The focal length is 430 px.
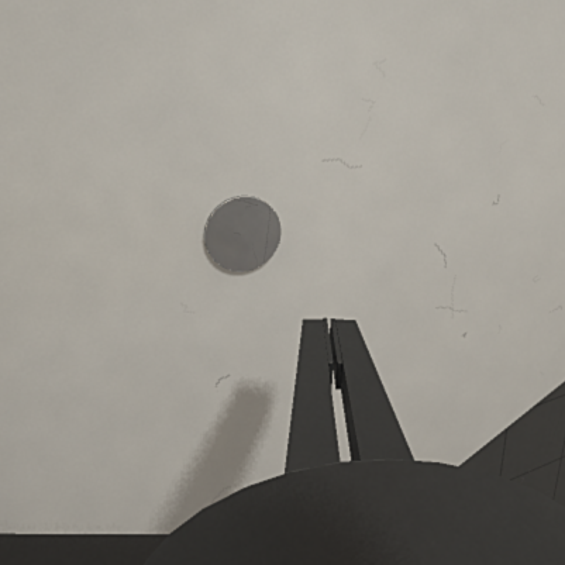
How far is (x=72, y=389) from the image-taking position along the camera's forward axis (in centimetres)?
14.0

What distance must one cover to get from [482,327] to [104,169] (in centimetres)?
16.6

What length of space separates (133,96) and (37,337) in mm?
75

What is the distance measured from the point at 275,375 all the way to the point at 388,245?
0.064 meters

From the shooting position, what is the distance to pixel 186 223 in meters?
0.131

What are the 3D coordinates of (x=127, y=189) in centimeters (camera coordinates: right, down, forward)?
(-4.4, -2.7, 12.2)

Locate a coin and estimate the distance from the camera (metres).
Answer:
[243,233], 0.136 metres

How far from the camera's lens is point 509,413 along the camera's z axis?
0.728ft

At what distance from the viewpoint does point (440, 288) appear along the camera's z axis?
175mm

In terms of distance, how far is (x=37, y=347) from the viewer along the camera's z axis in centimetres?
13.1

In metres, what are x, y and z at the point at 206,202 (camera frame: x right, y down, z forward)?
(-0.023, -0.025, 0.131)

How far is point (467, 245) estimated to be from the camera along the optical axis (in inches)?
6.77

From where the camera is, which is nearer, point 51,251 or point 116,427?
point 51,251

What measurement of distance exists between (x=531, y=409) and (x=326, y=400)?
0.193m

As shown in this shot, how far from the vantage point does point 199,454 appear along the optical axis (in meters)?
0.166

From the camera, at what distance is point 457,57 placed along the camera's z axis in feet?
0.457

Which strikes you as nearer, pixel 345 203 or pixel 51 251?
pixel 51 251

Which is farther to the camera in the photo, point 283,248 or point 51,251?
point 283,248
